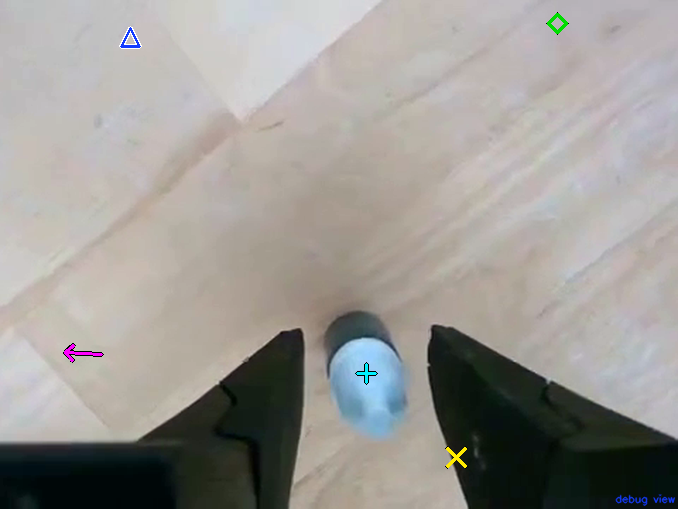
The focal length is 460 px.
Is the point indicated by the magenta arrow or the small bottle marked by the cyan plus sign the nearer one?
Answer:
The small bottle marked by the cyan plus sign.
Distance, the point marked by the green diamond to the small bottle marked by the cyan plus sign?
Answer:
4 inches.
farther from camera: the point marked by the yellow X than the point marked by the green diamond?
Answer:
No.
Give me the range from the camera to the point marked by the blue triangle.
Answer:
5 inches.
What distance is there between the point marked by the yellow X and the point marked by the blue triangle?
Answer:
5 inches.
